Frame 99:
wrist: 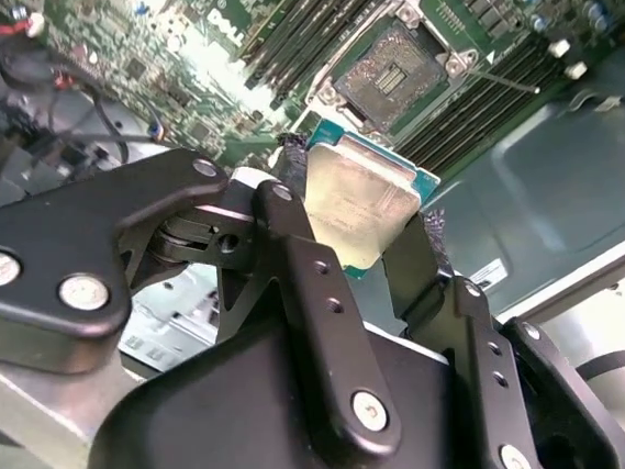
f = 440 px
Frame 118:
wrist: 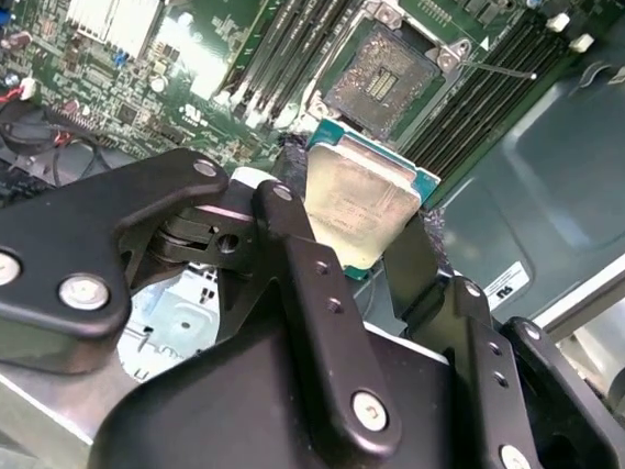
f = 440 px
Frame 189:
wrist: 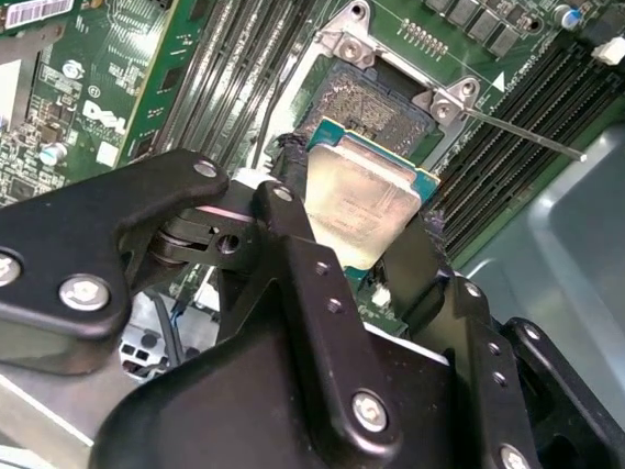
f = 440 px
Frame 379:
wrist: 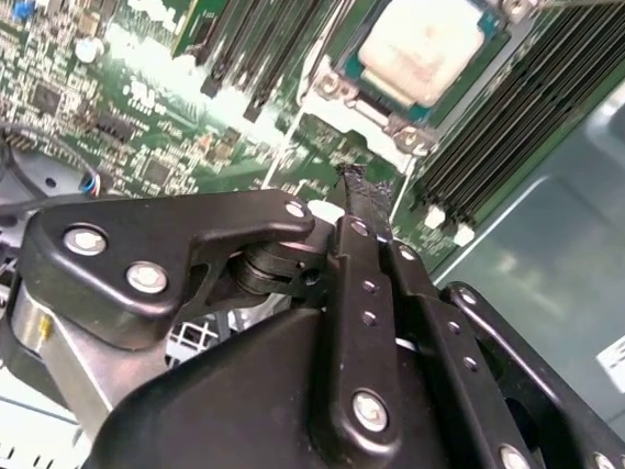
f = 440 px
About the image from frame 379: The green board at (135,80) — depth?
200 mm.
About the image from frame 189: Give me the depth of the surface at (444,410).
80 mm.
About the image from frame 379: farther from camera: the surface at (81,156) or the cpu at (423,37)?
The surface at (81,156).
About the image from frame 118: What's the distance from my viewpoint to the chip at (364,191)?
144 mm.
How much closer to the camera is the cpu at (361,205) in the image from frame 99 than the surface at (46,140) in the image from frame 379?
67 mm.
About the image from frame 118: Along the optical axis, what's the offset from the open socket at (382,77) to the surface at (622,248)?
-98 mm.
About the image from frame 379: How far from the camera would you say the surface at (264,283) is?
110 mm.
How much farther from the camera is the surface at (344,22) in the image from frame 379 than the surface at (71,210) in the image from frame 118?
111 mm.
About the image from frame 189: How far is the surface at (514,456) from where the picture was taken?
68 mm.
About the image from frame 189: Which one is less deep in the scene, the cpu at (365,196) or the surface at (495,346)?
The surface at (495,346).
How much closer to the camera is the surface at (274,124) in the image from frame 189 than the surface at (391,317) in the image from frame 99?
95 mm.
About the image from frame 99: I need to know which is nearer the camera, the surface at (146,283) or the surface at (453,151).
The surface at (146,283).
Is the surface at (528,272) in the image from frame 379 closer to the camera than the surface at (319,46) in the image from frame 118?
Yes.
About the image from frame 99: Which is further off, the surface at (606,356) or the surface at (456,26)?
The surface at (606,356).
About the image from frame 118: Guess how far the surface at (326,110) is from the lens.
284 mm.
